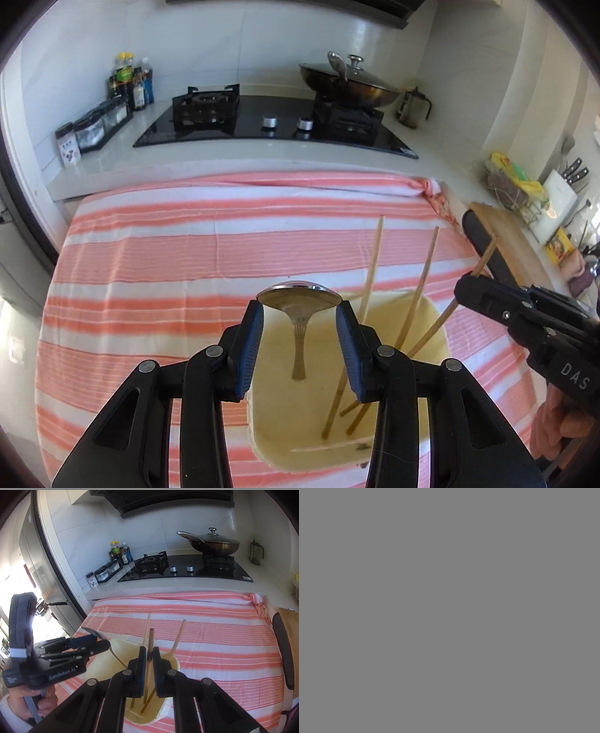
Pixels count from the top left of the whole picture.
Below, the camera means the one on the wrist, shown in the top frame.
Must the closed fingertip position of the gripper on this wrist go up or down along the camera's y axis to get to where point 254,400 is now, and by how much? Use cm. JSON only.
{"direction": "down", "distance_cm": 12.4}

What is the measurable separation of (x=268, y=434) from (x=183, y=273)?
230 mm

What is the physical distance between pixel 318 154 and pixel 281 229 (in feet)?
0.668

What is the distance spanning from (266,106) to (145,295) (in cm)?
63.7

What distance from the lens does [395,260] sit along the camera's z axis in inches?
14.43

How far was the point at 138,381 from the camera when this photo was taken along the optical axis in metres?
0.055

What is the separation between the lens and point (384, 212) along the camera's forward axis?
0.447 meters

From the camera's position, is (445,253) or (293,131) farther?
(293,131)

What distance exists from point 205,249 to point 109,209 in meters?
0.237

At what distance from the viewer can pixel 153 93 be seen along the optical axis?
2.041ft

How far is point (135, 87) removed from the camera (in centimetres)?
51.0

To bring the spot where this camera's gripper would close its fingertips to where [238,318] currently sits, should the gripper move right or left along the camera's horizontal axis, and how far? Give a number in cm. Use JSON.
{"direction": "left", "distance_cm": 7.1}

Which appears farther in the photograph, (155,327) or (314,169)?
(314,169)

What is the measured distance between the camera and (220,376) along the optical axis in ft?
0.224

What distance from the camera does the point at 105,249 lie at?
0.931 feet

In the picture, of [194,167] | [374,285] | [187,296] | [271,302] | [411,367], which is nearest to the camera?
[411,367]

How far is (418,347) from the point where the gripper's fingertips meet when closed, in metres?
0.115

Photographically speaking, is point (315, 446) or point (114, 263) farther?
point (114, 263)

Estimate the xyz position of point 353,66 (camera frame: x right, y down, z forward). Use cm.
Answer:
(16.5, -54.2, 51.8)

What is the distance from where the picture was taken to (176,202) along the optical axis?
367mm

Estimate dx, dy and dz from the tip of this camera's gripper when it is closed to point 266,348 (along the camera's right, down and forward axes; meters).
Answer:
(-0.035, 0.075, 0.106)

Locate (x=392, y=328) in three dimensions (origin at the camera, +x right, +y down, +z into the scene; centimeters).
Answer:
(8.4, 7.1, 18.5)

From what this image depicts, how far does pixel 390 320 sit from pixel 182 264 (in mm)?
272

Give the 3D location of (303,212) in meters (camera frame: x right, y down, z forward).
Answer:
(0.009, -0.062, 0.401)

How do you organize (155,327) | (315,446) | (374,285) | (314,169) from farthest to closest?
(314,169) → (374,285) → (155,327) → (315,446)

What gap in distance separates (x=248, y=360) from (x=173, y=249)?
11.24 inches

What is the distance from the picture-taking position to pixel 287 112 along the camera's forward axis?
0.611 meters
